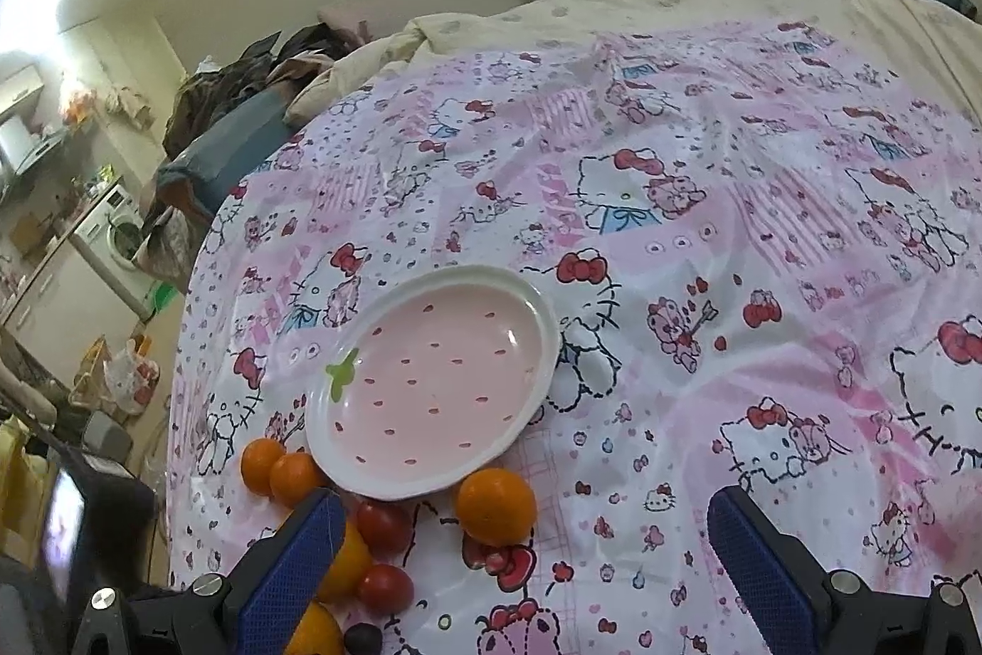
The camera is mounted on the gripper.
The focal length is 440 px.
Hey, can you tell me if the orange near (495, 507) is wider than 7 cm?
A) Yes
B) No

B)

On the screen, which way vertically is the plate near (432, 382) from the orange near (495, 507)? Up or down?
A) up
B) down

A)

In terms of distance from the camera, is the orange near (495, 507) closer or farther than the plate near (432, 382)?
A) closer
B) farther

A)

